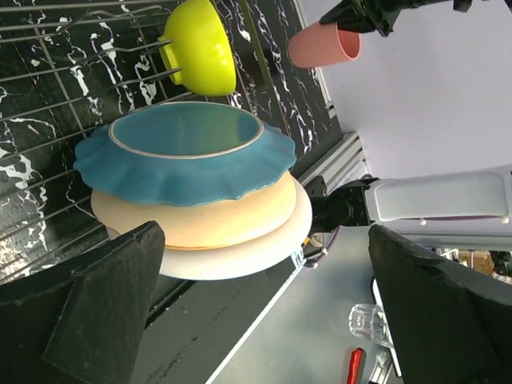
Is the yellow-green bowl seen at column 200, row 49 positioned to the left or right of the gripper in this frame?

left

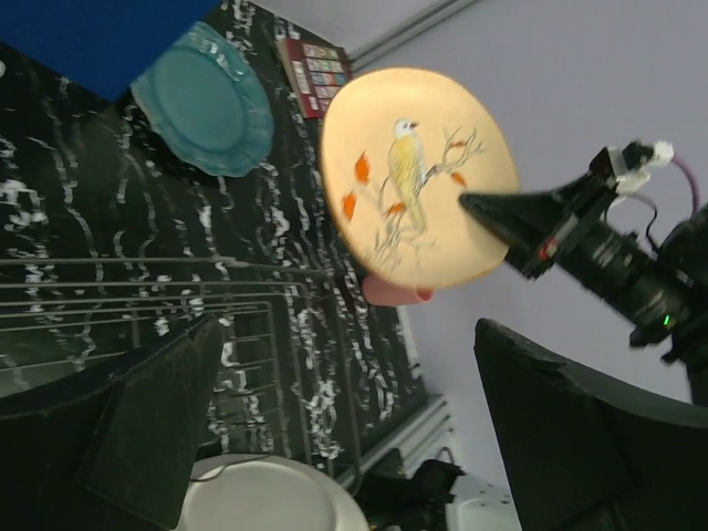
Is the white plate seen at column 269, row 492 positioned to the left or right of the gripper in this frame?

left

